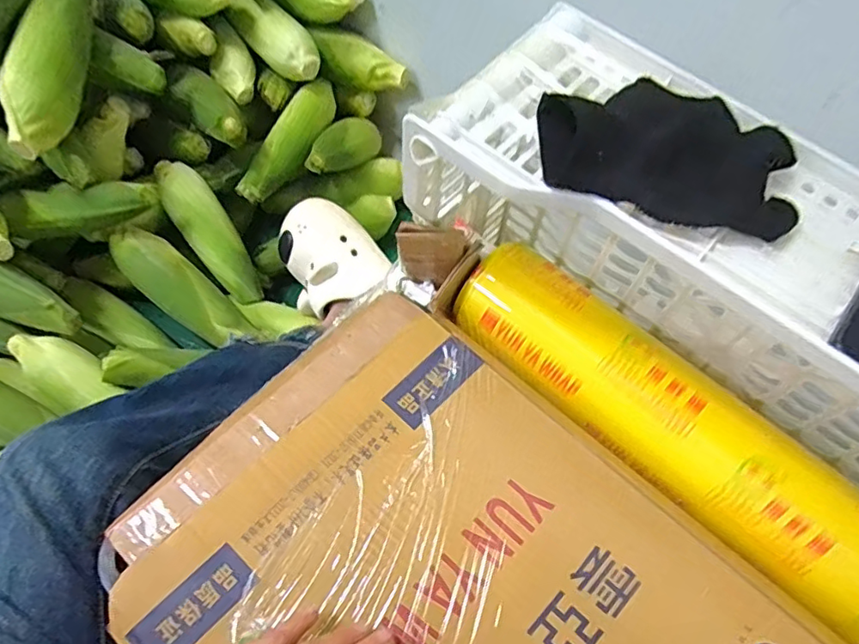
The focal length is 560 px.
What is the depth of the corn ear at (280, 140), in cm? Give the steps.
Edge pixels: (329, 82), (250, 202)
Real size ≈ 20.1 cm
Size in the image = √((329 - 250)² + (202 - 82)²) = 144 px
Distance = focal length × real size / size in the image = 560 × 20.1 / 144 = 78.2 cm
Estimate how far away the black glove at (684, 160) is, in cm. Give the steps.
Edge pixels: (538, 139), (798, 211)
Real size ≈ 16.6 cm
Size in the image = √((798 - 538)² + (211 - 139)²) = 270 px
Distance = focal length × real size / size in the image = 560 × 16.6 / 270 = 34.4 cm
